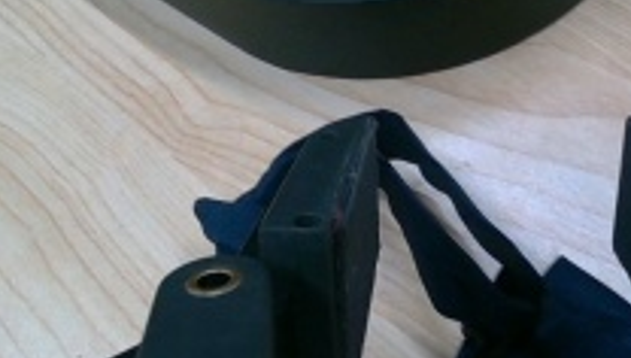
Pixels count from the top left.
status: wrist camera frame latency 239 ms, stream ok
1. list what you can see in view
A dark block-shaped part, a dark tab with a metal-rimmed hole, dark blue fabric strap, a dark curved-edged object and a light wood-grain surface.
2. How far back from the lens is point (568, 271)?
5.2 inches
3. The point at (411, 25) — depth?
6.3 inches
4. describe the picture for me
A close-up of dark hardware with navy fabric draped around it over a pale wood-grain surface, with a dark rounded object at the top edge.
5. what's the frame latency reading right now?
The wrist camera frame latency is 239 ms.
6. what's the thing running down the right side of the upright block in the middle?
a dark blue fabric strap
